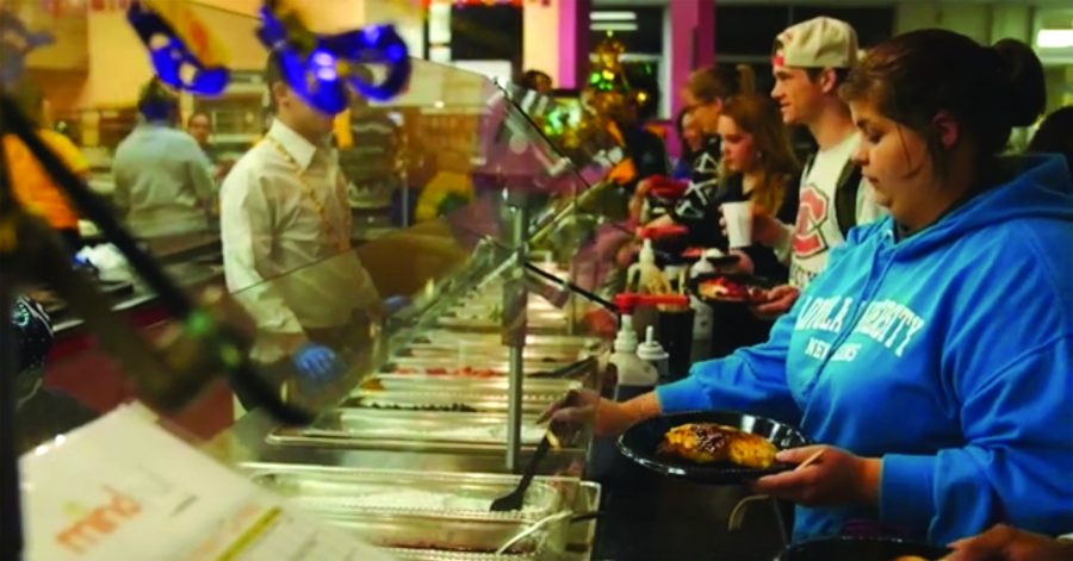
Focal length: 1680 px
Which is further into the scene, the buffet pan with food at [409, 430] or point [876, 81]?
=> buffet pan with food at [409, 430]
Between the server in white dress shirt at [295, 238] and the metal serving tray at [404, 492], which is further from where the shot was taken?
=> server in white dress shirt
How far does the camera sit from the black plate at [705, 473] in metres?
=> 2.48
